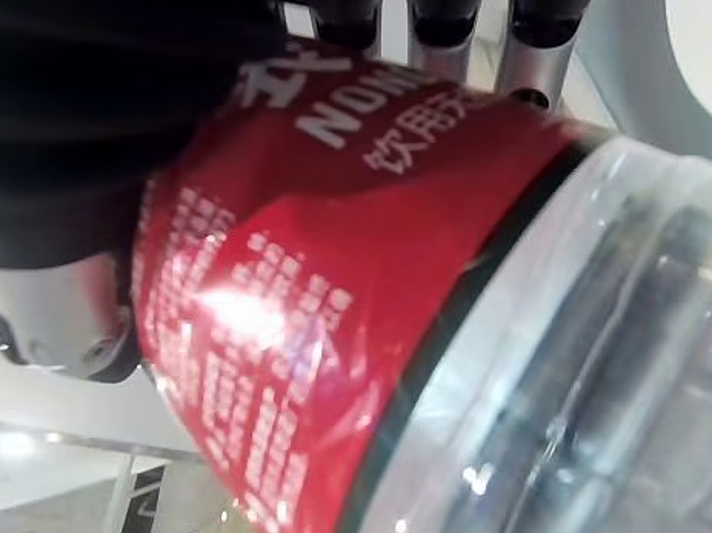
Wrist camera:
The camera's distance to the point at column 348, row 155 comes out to seven centimetres.
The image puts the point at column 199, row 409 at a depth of seven centimetres.
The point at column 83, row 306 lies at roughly eight centimetres from the camera.
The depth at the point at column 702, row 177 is six centimetres.
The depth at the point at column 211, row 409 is seven centimetres.
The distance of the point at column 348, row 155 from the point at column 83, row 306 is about five centimetres.
